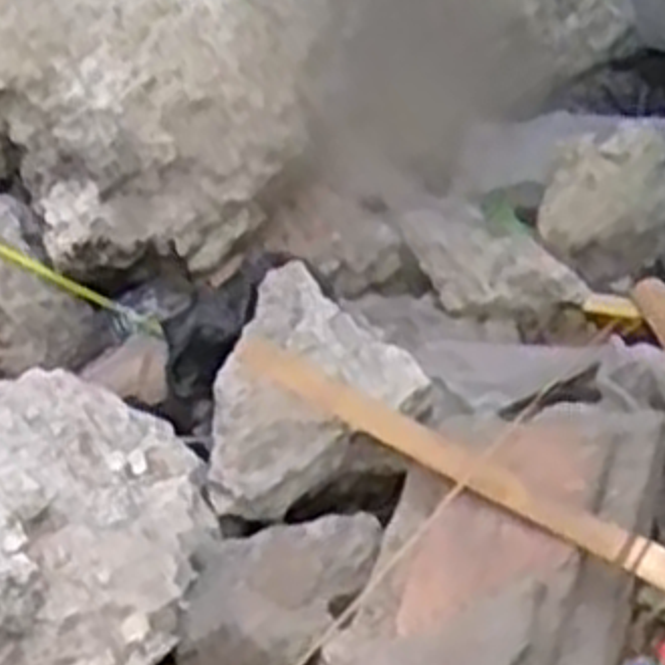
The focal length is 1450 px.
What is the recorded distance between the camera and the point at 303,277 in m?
1.115

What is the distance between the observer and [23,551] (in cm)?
87.3

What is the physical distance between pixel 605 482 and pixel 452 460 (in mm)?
100

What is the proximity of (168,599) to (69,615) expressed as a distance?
0.231 feet

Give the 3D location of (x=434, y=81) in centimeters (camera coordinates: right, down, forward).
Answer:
(10.1, -25.1, 146.2)

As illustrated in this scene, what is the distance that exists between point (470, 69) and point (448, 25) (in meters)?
0.050

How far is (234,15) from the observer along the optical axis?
119.3 centimetres

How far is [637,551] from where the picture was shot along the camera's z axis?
897 mm

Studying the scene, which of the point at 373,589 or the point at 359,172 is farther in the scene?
the point at 359,172

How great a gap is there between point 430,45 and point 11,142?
43.7cm

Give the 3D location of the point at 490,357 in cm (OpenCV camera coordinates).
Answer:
(12.2, 1.9, 114.7)

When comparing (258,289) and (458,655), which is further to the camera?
(258,289)

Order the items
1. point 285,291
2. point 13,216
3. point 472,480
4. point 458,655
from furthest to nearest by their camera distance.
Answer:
point 13,216 → point 285,291 → point 472,480 → point 458,655

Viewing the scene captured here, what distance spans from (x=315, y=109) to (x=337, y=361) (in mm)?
282

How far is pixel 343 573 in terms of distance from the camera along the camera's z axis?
936 mm

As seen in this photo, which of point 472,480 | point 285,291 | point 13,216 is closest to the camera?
point 472,480

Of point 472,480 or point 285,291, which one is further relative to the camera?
point 285,291

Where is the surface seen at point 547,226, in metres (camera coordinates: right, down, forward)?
(0.192, -0.096, 1.334)

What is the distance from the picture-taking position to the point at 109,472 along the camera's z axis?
1002 mm

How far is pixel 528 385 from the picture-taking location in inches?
44.75

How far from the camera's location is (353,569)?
3.074 feet

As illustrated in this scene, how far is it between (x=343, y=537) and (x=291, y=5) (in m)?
0.501

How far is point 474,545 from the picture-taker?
0.911m
